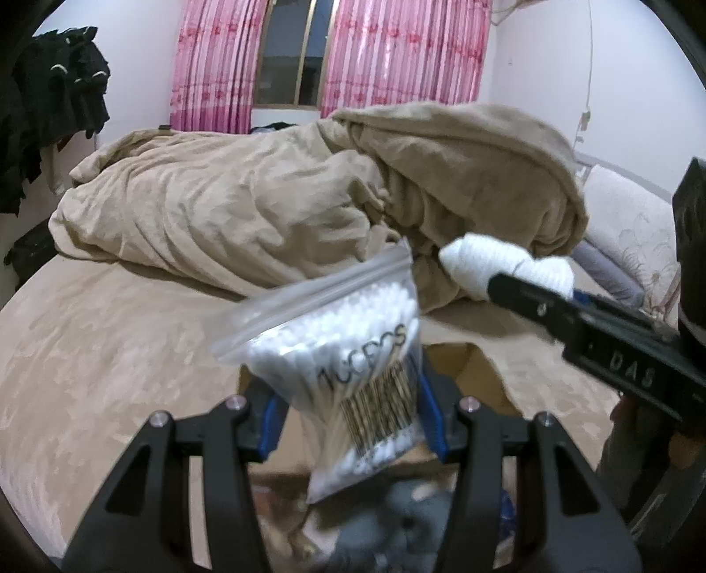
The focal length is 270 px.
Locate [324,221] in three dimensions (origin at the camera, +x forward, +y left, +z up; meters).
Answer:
(0.342, 0.035, 0.083)

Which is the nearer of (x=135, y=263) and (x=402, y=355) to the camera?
(x=402, y=355)

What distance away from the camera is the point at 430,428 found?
0.255 feet

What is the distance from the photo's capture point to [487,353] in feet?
1.207

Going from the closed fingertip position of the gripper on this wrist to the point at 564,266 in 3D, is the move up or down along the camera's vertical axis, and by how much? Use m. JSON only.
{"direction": "up", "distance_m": 0.046}

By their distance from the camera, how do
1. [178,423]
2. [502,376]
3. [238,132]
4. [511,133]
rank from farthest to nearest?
[238,132] > [502,376] > [511,133] > [178,423]

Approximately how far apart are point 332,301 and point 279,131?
0.647 m

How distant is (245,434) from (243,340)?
0.028 metres

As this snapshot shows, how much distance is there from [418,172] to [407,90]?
2.470m

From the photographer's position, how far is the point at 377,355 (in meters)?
0.087

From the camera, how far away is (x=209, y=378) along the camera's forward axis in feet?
0.853

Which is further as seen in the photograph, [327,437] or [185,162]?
[185,162]

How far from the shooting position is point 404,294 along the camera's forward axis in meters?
0.104

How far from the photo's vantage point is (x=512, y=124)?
0.781 ft

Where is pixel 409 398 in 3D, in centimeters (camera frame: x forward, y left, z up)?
(9.5, -2.2, -4.3)

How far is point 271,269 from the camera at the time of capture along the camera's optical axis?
1.201 ft

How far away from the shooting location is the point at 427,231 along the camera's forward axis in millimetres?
382

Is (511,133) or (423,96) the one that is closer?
(511,133)

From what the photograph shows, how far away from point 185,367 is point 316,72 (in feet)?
9.289

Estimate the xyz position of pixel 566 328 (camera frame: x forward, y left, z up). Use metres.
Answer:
(0.084, -0.088, -0.018)

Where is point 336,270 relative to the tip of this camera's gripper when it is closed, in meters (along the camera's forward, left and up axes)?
(0.238, 0.019, 0.055)

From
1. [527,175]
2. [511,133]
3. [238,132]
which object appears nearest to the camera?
[511,133]

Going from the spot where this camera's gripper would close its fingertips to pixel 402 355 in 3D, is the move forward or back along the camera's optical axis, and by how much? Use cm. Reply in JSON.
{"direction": "back", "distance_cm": 3.7}

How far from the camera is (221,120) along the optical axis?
80.52 inches

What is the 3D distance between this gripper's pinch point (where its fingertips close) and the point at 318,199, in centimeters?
25.7

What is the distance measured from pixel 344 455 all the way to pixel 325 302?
0.181ft

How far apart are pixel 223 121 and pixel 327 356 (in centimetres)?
281.0
